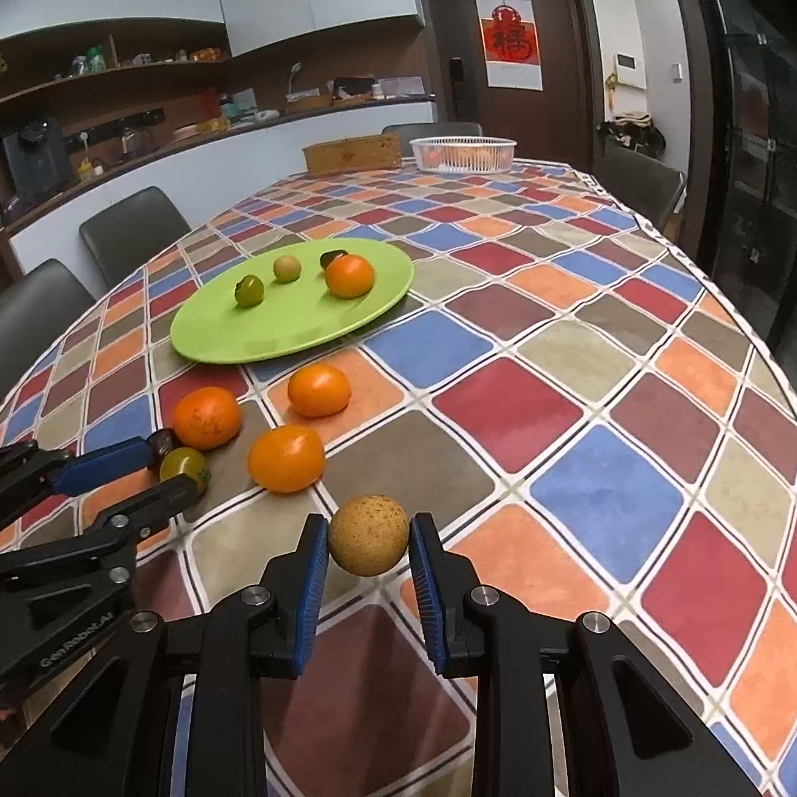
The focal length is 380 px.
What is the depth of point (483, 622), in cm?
7.3
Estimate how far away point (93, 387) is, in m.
0.299
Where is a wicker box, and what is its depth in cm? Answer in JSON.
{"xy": [364, 153], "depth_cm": 80.6}
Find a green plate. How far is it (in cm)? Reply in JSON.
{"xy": [296, 316], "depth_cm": 29.9}
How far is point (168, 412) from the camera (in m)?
0.247
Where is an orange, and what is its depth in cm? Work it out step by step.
Location: (286, 458)
Edge pixels: (276, 428), (296, 491)
Size in pixels = √((296 − 276)² + (491 − 428)²) = 66 px
True size ≈ 3.1 cm
Distance = focal length × true size ÷ size in pixels = 380 × 3.1 ÷ 66 = 17.8 cm
